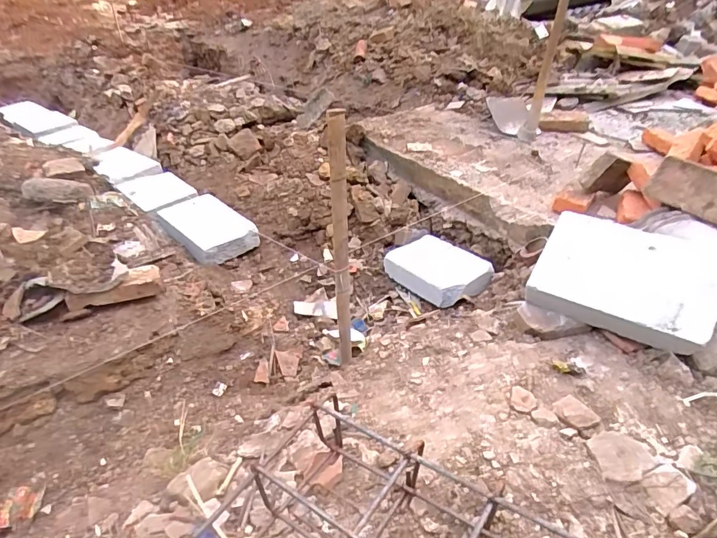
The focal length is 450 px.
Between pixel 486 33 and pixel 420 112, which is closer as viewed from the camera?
pixel 420 112

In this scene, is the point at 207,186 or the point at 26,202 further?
the point at 207,186

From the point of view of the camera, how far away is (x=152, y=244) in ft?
4.264

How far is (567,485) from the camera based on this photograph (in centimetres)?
67.0

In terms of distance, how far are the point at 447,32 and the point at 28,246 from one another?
233.9 cm

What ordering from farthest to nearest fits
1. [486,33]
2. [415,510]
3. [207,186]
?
[486,33] → [207,186] → [415,510]

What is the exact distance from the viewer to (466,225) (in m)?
1.492

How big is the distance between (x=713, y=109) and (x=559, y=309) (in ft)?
6.496

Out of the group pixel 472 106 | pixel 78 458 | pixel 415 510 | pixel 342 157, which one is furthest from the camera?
pixel 472 106

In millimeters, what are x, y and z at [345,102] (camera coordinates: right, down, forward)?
(-76, -946, 2582)

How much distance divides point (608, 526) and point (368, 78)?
2479 mm

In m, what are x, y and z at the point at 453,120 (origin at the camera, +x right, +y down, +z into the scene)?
(0.422, -0.665, 2.044)

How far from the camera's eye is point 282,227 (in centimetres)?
156.8

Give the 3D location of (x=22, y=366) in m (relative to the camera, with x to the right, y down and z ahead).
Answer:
(-0.753, 0.218, 0.969)

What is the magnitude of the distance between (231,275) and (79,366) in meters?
0.551

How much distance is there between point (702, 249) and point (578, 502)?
1.922 feet

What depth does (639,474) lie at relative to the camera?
0.693 metres

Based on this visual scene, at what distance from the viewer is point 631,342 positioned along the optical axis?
0.898 metres

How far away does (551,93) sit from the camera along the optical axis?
7.334 ft

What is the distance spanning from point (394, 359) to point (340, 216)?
32.2cm

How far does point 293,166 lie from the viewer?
175.9 centimetres

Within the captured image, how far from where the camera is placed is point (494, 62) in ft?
8.040
